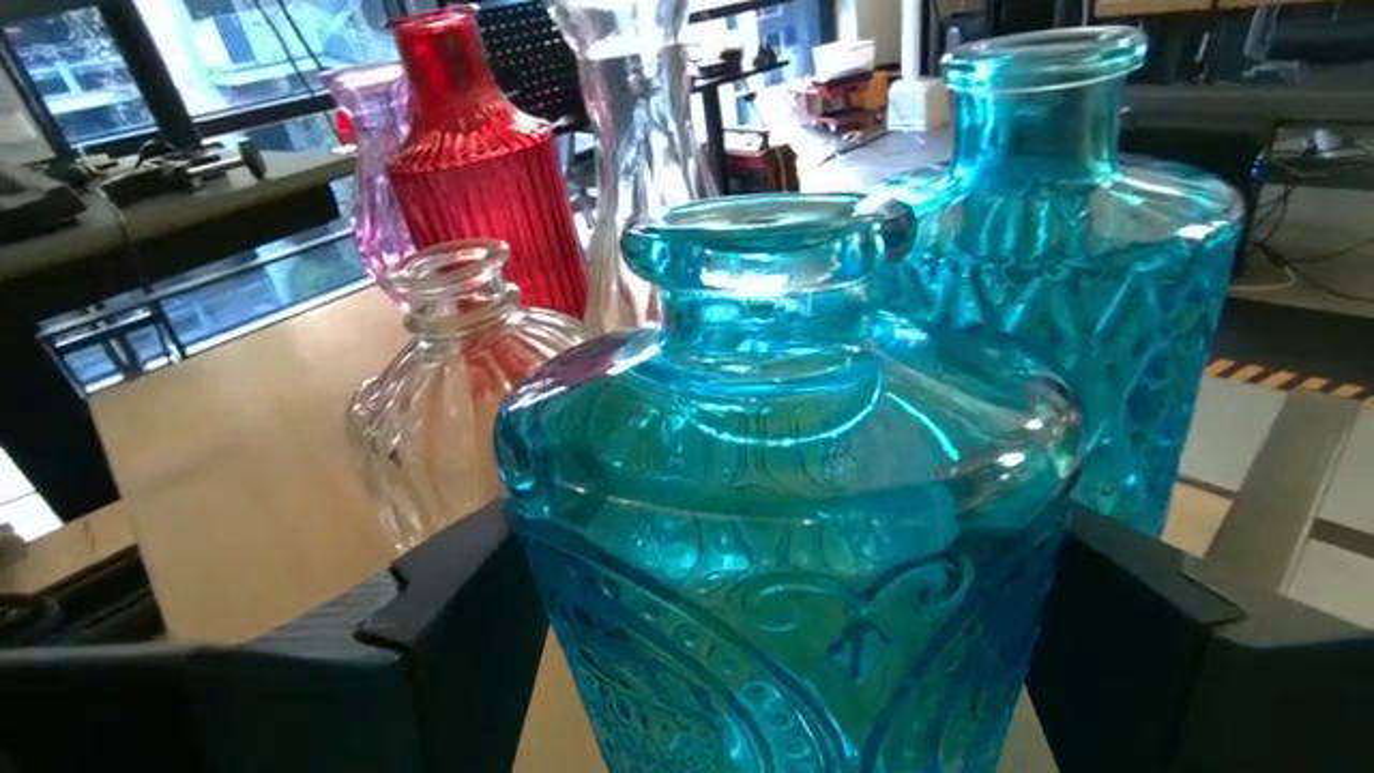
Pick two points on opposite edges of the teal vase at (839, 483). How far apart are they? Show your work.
Physical size ≈ 5.7 cm
Opposite edges: (503, 483), (1072, 483)
Size in pixels = 1072 - 503 = 569 px
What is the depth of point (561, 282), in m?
0.252
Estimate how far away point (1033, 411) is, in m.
0.066
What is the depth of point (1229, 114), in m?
2.169
